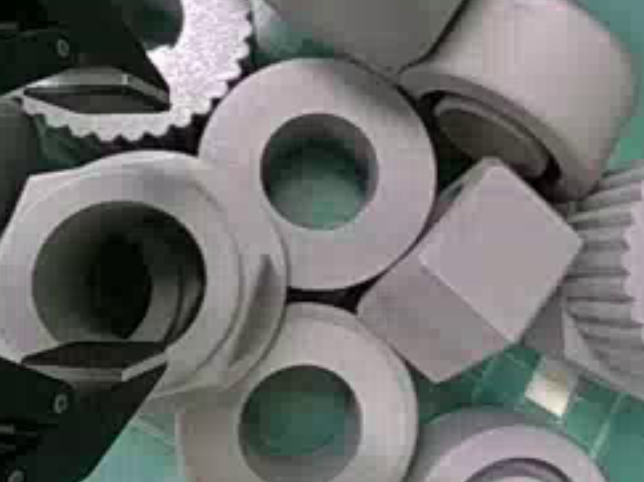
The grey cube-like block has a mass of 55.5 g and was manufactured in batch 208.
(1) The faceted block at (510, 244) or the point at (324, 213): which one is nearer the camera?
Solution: faceted block at (510, 244)
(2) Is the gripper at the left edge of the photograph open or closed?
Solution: It is open.
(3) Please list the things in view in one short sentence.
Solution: The view contains grey rings, a cube-like block, a hollow part with a flat-sided rim, toothed and ridged parts, rounded parts, and black gripper jaws above a green surface.
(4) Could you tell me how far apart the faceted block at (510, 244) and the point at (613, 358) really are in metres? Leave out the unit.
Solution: 0.078
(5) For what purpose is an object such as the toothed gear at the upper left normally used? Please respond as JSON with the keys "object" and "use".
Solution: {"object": "toothed gear", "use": "transmitting rotational motion between machine parts"}
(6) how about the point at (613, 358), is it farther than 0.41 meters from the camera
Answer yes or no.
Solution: No
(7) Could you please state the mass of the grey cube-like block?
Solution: The mass of the grey cube-like block is 55.5 g.
